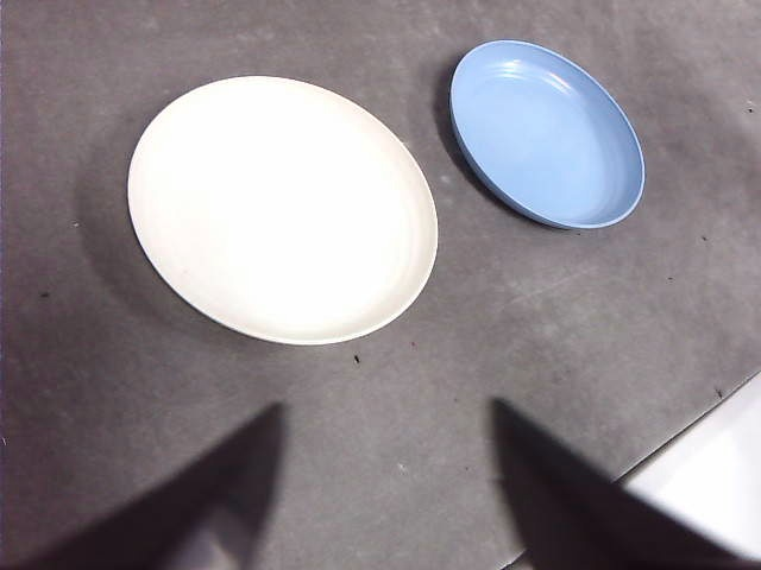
**Question:** Could you tell me the width of the white plate at (283, 207)?
**Answer:** 20.1 centimetres.

**Question:** Please tell me the depth of the white plate at (283, 207) as seen from the camera.
**Answer:** 37.4 centimetres.

